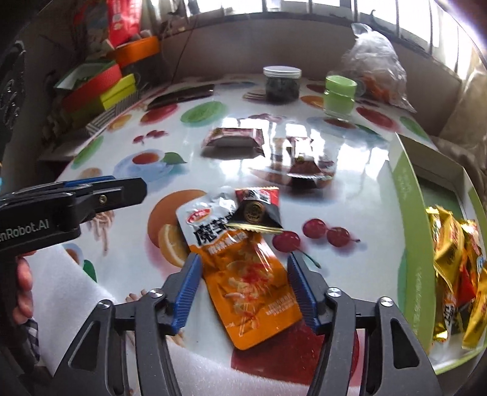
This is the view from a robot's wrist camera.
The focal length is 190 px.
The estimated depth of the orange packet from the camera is 109 mm.
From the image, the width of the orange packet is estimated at 51 mm.
